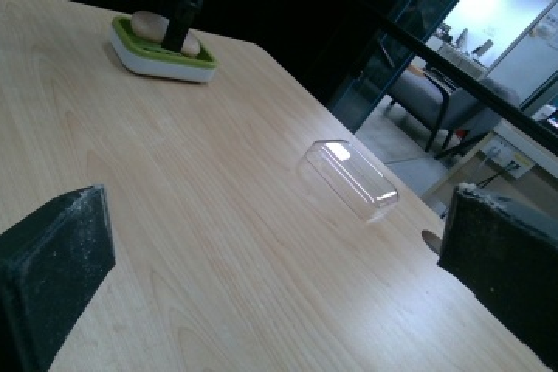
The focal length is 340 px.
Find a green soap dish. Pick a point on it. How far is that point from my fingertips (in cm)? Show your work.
Where the fingertips would meet: pixel (284, 205), depth ~ 11.2 cm
Green soap dish: pixel (148, 59), depth ~ 40.9 cm
Forward = object depth - fingertip depth = 40.9 - 11.2 = 29.7 cm
Right of the fingertips ~ -14.3 cm
Down from the fingertips ~ -16.0 cm
Total distance = sqrt(forward**2 + right**2 + down**2) = sqrt(29.7**2 + (-14.3)**2 + (-16.0)**2) = 36.6 cm
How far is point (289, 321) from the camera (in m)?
0.260
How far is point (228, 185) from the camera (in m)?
0.348
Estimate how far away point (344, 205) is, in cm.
42.2
